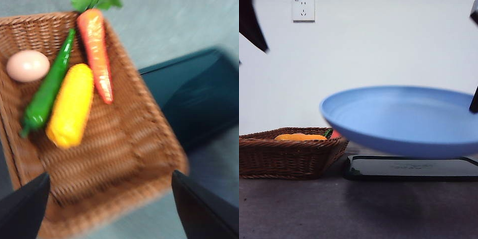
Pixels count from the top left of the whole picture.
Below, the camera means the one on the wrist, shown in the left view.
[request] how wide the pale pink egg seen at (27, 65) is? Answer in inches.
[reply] 2.4 in wide.
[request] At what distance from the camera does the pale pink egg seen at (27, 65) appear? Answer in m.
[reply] It's 0.325 m away.
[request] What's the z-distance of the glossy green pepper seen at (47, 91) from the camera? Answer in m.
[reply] Looks like 0.320 m.
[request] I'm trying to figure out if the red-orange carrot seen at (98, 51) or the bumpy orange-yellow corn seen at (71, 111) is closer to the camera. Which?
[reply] Closer: the bumpy orange-yellow corn
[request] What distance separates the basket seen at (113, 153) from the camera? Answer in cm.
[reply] About 33.2 cm from the camera.
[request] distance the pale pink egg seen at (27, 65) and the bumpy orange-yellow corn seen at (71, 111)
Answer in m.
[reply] Around 0.098 m, point to point.
